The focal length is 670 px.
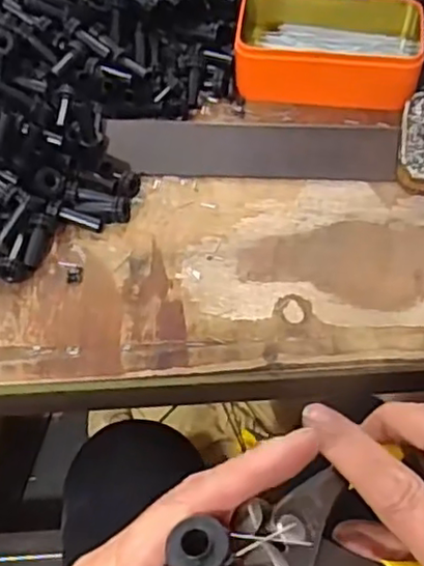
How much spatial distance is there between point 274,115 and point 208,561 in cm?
42.3

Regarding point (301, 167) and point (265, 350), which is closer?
point (265, 350)

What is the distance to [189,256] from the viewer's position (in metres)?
0.482

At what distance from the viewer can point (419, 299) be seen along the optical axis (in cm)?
45.4

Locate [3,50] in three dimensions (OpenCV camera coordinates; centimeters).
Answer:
(-14.6, -16.3, 50.9)

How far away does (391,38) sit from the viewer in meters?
0.565

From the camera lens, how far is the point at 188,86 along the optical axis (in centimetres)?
54.8

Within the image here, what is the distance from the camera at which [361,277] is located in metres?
0.467

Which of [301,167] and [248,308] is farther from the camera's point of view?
[301,167]

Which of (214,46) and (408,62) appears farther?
(214,46)

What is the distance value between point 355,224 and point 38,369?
0.794ft

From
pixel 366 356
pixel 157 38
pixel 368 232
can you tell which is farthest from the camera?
pixel 157 38

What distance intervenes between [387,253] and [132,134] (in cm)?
20.8

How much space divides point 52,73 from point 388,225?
27.0cm

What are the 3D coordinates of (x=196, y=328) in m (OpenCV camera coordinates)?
(-0.010, 0.030, 0.450)

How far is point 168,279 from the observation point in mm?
472

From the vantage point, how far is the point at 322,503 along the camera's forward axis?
22.8 cm

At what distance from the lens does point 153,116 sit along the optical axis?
531 millimetres

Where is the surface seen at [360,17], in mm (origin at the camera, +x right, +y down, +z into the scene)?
(122, -216, 566)

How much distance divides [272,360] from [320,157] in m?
0.169

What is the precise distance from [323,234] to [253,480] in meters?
0.302

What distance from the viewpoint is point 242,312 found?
45.4 centimetres

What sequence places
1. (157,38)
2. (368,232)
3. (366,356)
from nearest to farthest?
(366,356)
(368,232)
(157,38)
